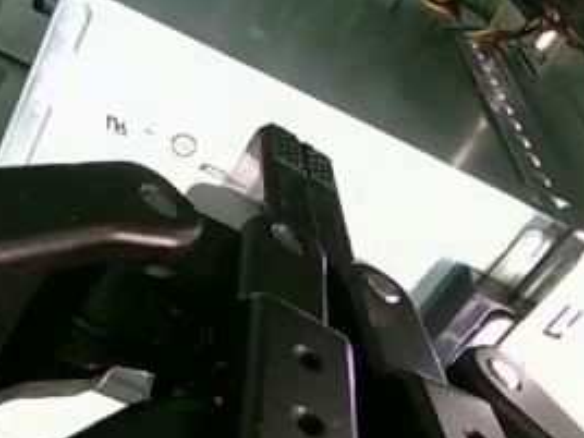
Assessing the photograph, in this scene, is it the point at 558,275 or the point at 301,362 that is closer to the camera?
the point at 301,362

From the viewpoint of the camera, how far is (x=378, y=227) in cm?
22.7

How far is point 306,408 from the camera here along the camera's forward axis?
85 mm

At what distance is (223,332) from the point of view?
10.4 cm

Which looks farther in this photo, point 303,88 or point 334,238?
point 303,88

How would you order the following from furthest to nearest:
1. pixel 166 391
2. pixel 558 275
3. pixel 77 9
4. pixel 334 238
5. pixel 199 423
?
pixel 558 275 > pixel 77 9 > pixel 334 238 > pixel 166 391 > pixel 199 423

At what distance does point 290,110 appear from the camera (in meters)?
0.21

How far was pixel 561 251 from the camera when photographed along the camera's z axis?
0.22 meters

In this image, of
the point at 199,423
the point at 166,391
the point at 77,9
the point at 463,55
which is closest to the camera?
the point at 199,423

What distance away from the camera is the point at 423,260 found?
0.23 m

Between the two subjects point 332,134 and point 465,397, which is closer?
point 465,397

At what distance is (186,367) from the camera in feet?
0.37

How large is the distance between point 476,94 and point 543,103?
3.2cm

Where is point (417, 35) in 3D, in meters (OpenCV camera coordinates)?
(0.043, -0.063, 0.303)

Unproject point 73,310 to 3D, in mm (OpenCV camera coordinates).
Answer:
(-27, 11, 105)

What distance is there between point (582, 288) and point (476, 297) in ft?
0.09

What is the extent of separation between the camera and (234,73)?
0.20 metres

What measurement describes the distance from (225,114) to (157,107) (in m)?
0.02

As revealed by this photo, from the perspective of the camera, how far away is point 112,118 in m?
0.21

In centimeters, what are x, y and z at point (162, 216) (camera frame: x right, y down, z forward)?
(-1.7, 0.0, 11.1)

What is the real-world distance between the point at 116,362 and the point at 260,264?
0.02m

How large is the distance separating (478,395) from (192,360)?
0.04m

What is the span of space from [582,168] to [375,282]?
0.14 meters
